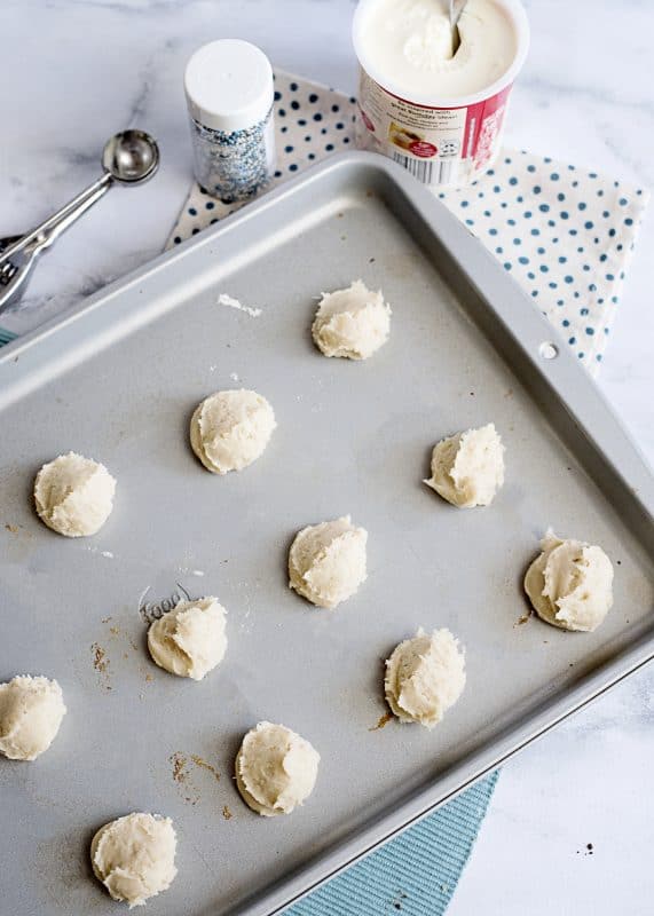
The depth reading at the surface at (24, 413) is 770 millimeters.
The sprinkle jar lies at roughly 757 millimeters from the camera.
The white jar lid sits 759 millimeters from the camera.
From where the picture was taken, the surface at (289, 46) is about 851 millimeters away.
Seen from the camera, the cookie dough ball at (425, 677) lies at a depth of 730 millimeters.
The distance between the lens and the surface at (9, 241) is 808 millimeters.
